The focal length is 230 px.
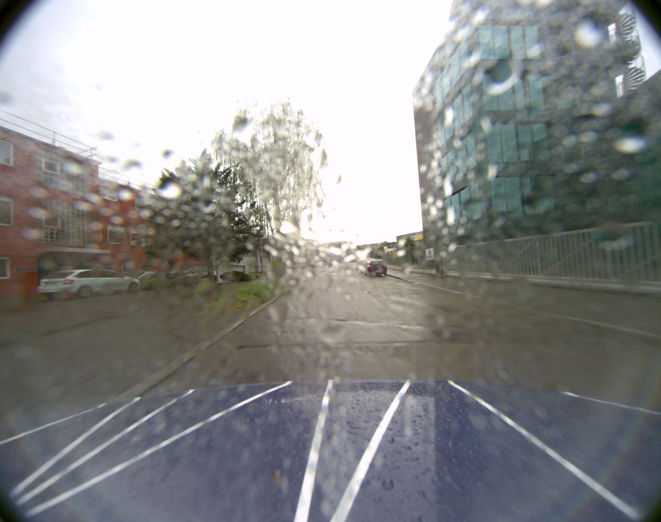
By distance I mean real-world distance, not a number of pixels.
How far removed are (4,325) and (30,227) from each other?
11.6m

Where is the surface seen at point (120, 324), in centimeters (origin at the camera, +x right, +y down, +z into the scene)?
(-578, 165, 636)

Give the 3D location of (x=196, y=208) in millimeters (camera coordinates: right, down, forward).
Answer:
(-7037, -2884, 12110)

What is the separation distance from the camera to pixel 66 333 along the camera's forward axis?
5614 mm

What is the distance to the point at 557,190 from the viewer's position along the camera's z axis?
17.8 metres

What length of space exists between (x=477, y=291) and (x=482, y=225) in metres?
9.90

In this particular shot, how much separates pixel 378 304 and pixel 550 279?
6.83 m

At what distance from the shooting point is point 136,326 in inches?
241

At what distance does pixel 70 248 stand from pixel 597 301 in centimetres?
2664

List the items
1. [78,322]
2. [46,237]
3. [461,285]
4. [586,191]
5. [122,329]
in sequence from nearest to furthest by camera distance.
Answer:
[122,329] < [78,322] < [461,285] < [46,237] < [586,191]

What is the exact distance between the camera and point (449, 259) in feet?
51.3

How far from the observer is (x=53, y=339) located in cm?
521

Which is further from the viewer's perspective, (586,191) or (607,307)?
(586,191)

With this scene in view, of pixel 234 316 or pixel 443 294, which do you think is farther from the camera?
pixel 443 294

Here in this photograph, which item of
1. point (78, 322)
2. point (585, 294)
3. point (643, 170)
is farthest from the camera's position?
point (643, 170)

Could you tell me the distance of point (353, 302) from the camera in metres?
9.09

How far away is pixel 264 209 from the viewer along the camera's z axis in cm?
1913

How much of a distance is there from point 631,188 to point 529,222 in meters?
7.83

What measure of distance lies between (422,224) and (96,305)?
2737 centimetres

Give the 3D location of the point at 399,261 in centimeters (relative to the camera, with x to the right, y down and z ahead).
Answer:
(762, -18, 2629)

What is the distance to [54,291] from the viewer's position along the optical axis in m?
10.7

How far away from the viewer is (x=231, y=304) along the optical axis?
25.8ft

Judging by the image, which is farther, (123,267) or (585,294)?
(123,267)
